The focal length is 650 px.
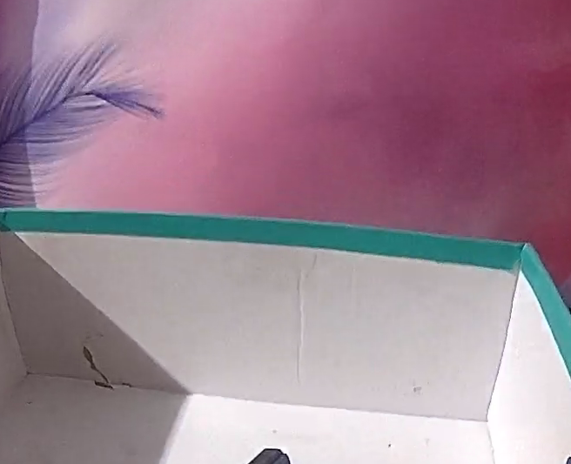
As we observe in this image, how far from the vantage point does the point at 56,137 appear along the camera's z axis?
0.38 metres

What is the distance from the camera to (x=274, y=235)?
0.31 meters

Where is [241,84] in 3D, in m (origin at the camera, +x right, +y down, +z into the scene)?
(-0.026, -0.081, 0.350)

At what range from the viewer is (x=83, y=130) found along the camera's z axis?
0.38 m

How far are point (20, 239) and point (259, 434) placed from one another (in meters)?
0.17

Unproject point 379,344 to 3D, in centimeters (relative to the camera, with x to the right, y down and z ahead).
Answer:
(4.7, 5.6, 32.2)

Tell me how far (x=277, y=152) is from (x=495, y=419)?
0.609ft

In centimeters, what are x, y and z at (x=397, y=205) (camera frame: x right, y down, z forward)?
(6.2, -1.5, 36.2)

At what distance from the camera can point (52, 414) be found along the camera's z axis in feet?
1.11

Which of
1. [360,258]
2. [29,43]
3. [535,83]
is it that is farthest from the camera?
[29,43]

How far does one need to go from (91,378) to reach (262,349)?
0.11m

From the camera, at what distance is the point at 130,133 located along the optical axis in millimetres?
371

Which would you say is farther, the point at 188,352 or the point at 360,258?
the point at 188,352

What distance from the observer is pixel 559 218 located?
36.9 centimetres

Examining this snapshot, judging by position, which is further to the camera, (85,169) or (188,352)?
(85,169)

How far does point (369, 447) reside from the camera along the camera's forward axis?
31.5cm

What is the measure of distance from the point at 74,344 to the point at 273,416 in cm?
12.3

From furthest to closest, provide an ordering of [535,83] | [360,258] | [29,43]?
1. [29,43]
2. [535,83]
3. [360,258]

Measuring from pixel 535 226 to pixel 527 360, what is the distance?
127 mm

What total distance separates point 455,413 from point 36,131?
0.30 m

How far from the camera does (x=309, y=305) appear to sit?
0.32m

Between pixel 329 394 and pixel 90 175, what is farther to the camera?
pixel 90 175

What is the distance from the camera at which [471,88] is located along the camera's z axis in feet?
1.11
